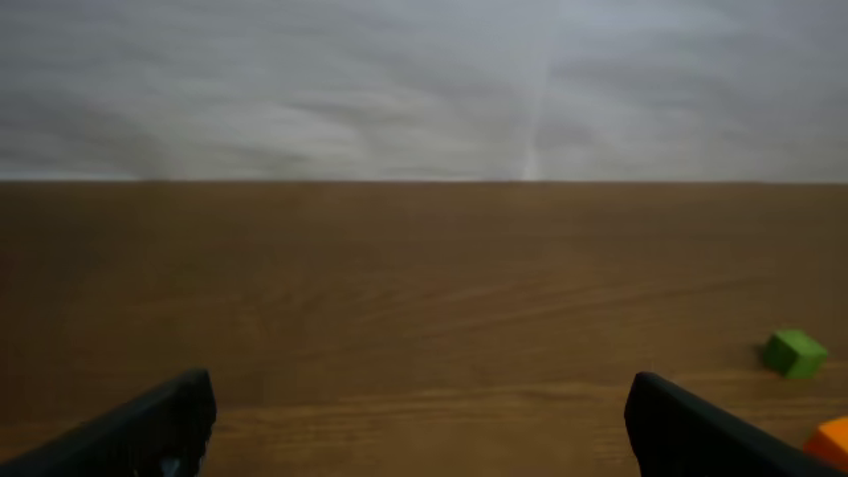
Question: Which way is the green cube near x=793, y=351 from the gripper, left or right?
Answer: Right.

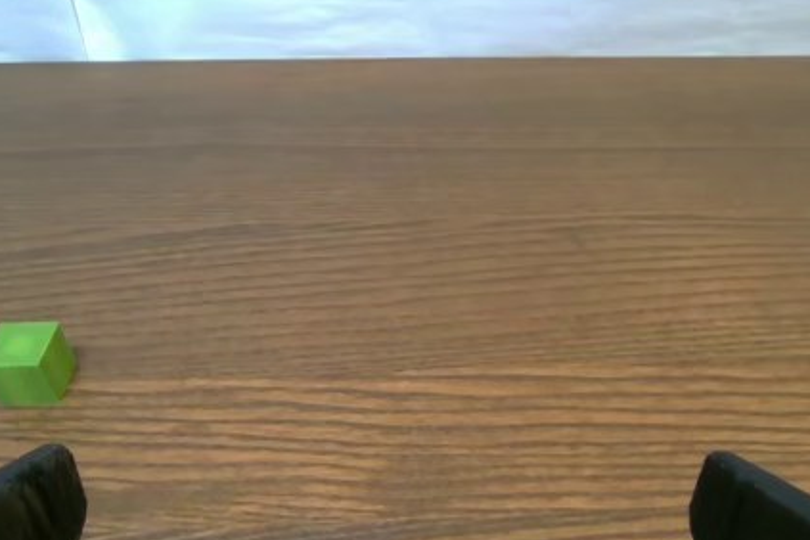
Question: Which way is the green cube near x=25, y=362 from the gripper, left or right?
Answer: Left.

